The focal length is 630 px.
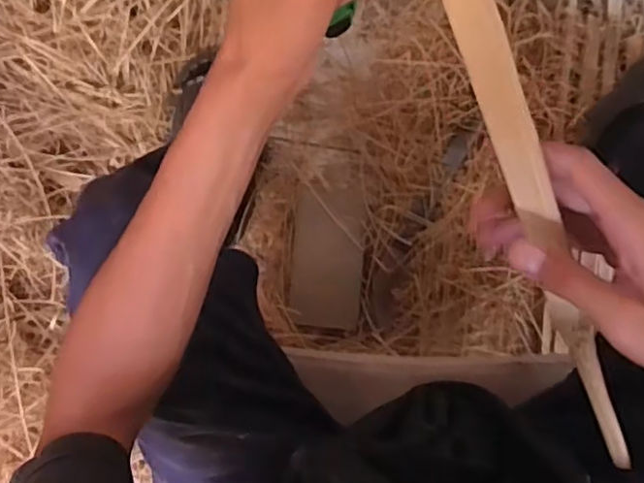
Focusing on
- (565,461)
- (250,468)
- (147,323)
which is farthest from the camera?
(250,468)

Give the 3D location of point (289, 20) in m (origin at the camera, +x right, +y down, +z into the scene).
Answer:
(-0.015, -0.104, 0.297)

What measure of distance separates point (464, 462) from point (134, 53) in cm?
72.3

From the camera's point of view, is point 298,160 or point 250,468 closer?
point 250,468

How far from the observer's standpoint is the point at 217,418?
0.508 metres

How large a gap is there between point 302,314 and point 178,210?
0.605m

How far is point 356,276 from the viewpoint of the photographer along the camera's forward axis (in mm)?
941

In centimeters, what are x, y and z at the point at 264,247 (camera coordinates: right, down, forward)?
(-9.2, 1.0, 99.3)

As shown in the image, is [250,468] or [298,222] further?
[298,222]

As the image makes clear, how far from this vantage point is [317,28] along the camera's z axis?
30.2 cm

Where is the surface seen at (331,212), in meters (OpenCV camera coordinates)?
(0.013, -0.042, 0.933)

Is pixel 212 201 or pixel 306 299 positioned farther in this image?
pixel 306 299

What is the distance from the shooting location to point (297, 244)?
94.4cm

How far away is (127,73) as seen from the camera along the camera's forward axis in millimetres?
900

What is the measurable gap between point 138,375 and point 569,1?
2.679 feet

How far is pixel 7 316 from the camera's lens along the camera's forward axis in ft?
2.710

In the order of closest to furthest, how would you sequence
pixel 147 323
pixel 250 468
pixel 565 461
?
pixel 147 323 < pixel 565 461 < pixel 250 468

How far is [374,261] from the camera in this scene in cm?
94.3

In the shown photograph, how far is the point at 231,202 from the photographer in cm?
37.8

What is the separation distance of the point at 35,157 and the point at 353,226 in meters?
0.453

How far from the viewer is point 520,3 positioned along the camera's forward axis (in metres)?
0.909

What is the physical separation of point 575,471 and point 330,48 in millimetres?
696

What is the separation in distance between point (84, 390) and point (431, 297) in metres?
0.614
